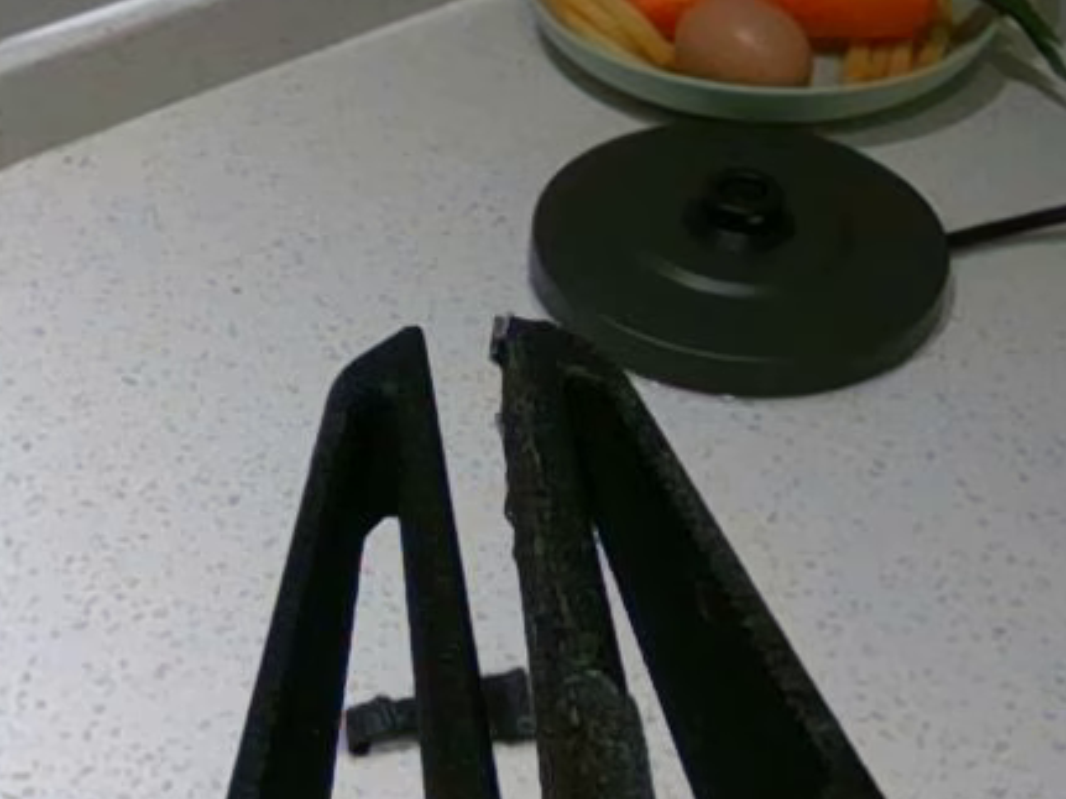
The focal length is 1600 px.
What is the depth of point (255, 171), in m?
0.624
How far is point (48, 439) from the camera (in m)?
0.513
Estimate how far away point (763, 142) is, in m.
0.585
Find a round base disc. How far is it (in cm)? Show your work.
Pixel: (738, 248)
Endpoints: (534, 250), (949, 272)
Size in the image = √((949 − 534)² + (272 − 250)²) = 416 px
Real size ≈ 13.9 cm
Depth = focal length × real size / size in the image = 1600 × 13.9 / 416 = 53.5 cm
